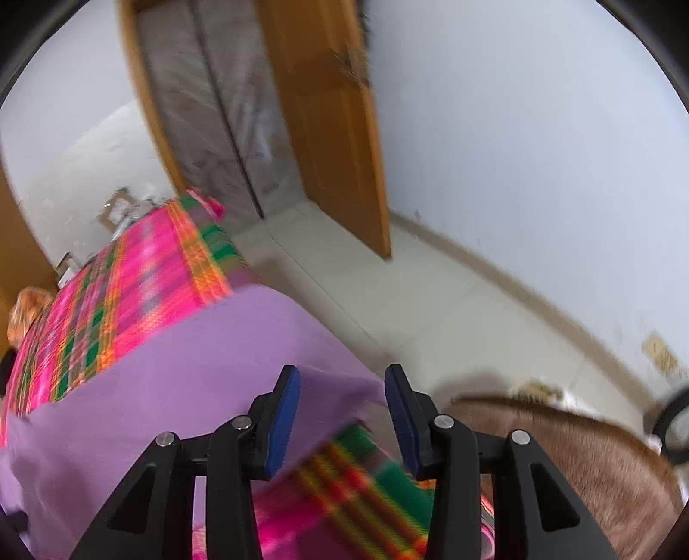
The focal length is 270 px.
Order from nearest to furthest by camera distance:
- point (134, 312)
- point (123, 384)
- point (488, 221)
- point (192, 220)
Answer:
point (123, 384), point (134, 312), point (192, 220), point (488, 221)

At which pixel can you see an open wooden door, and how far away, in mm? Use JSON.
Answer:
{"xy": [332, 129], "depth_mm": 1050}

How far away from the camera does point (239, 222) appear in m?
1.759

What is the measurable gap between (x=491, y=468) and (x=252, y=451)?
0.249ft

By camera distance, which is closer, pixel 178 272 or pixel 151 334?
pixel 151 334

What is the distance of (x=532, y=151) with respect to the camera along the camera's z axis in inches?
22.53

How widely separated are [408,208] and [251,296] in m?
1.322

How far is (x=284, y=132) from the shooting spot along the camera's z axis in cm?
157.4

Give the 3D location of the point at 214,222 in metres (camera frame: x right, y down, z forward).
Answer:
(-0.183, -0.116, 0.336)

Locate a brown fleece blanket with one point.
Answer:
[572,447]

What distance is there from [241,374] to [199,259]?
18.1cm

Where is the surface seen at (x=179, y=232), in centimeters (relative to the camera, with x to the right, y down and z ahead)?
(-25.3, -11.0, 34.7)

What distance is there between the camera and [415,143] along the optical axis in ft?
3.323

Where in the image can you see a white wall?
(538, 129)

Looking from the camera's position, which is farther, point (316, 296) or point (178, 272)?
point (316, 296)

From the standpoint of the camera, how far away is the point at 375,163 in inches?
36.58

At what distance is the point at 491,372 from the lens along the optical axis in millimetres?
798

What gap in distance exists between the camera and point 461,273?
112.1 centimetres

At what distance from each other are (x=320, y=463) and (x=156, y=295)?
0.821ft

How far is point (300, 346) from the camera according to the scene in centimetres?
15.9
